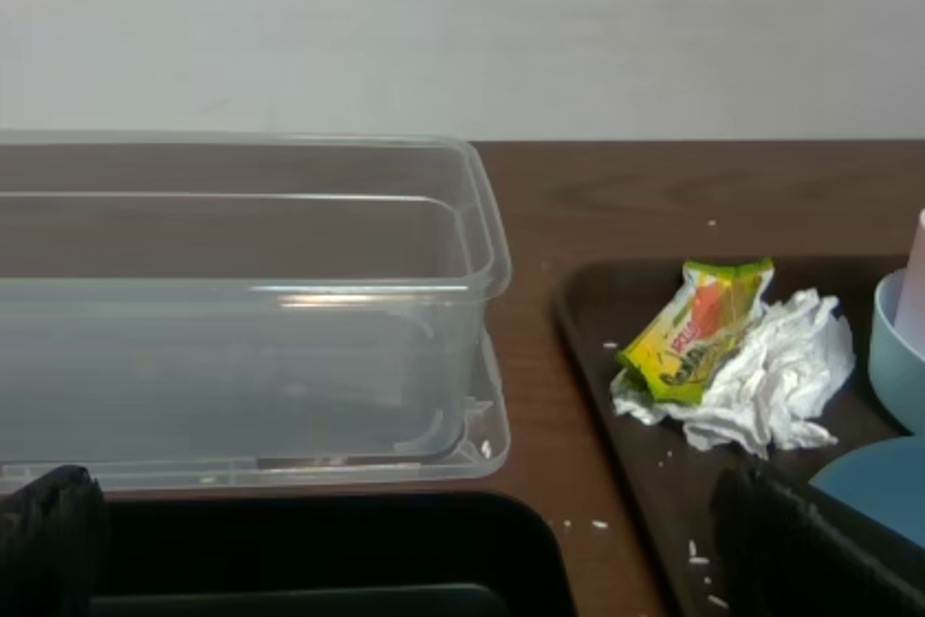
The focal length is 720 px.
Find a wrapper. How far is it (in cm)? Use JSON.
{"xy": [692, 325], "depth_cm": 35.9}
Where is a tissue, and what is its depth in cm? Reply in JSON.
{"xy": [776, 375], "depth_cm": 32.7}
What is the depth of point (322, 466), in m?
0.303
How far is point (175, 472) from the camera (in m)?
0.298
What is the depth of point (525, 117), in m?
0.610
